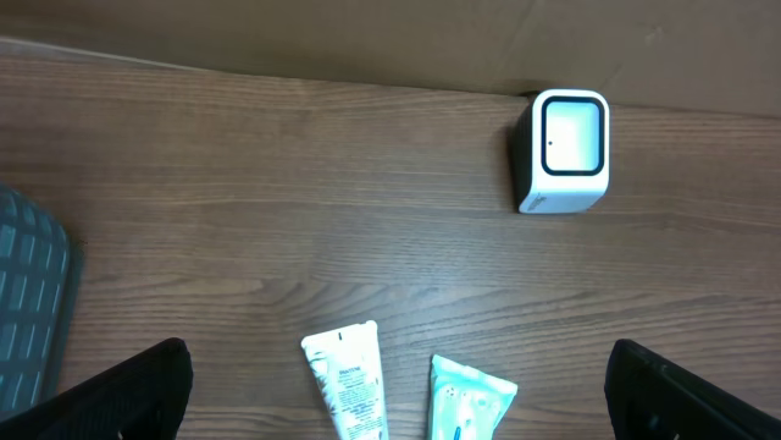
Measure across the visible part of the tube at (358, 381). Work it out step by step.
True size ≈ 6.0 cm
Opposite edges: (319, 387), (382, 379)
Apparent size = √((382 − 319)² + (387 − 379)²) = 64 px
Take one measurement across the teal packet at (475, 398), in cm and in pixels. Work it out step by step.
True size ≈ 8.2 cm
Opposite edges: (431, 397), (512, 400)
Apparent size = √((512 − 431)² + (400 − 397)²) = 81 px
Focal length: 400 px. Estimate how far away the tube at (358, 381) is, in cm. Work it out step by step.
Distance = focal length × true size / apparent size = 400 × 6.0 / 64 = 37.5 cm
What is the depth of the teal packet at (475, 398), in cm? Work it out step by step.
Distance = focal length × true size / apparent size = 400 × 8.2 / 81 = 40.5 cm
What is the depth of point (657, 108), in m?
0.551
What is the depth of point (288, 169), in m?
0.460
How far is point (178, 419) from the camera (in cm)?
9.2
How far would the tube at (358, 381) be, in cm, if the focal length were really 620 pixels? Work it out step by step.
Distance = focal length × true size / apparent size = 620 × 6.0 / 64 = 58.1 cm
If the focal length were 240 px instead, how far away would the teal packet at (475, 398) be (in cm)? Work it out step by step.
Distance = focal length × true size / apparent size = 240 × 8.2 / 81 = 24.3 cm
